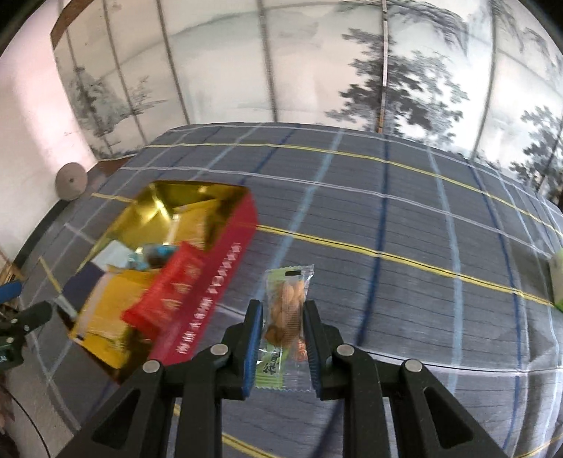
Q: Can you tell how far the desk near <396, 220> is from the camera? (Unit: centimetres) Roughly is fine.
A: Looks like 27 cm.
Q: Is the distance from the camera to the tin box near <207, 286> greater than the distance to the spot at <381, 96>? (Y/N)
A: N.
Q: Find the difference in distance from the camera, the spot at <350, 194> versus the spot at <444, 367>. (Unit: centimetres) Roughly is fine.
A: by 17 cm
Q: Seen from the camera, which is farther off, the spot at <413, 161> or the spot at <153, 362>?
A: The spot at <413, 161> is further away.
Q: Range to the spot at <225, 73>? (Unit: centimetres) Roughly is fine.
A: Close to 88 cm.
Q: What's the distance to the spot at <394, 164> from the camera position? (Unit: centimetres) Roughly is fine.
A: Approximately 36 cm.
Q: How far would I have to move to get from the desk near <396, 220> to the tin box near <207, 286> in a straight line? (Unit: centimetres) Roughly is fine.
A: Roughly 24 cm.
